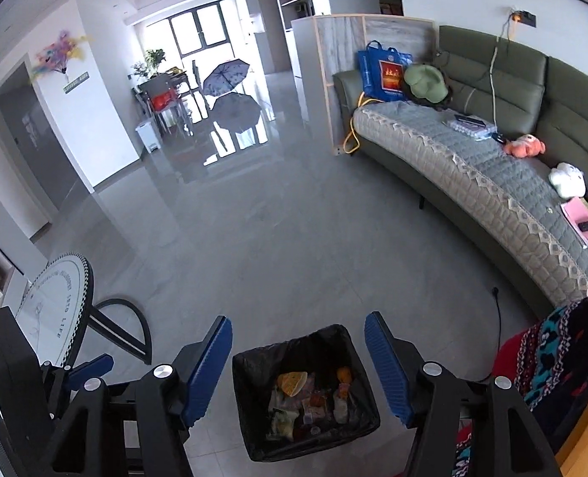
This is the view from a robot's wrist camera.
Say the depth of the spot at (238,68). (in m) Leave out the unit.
3.34

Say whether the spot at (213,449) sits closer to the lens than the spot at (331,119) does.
yes

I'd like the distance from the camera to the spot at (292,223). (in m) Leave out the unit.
1.32

